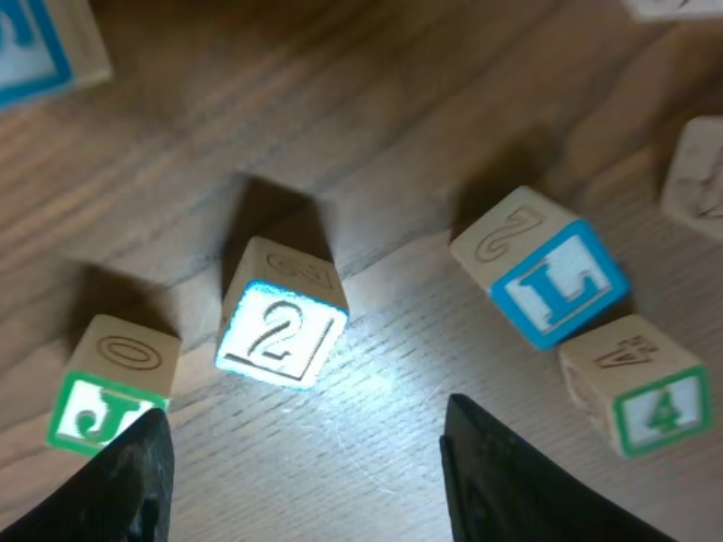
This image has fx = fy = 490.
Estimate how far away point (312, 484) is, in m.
0.200
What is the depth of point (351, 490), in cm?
20.4
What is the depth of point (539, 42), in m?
0.135
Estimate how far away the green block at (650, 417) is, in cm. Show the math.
Actual size ≈ 3.0 cm
Opposite edges: (618, 429), (709, 396)
Apparent size = √((709 − 618)² + (429 − 396)²) = 97 px
Distance = focal length × actual size ÷ apparent size = 490 × 3.0 ÷ 97 = 15.2 cm
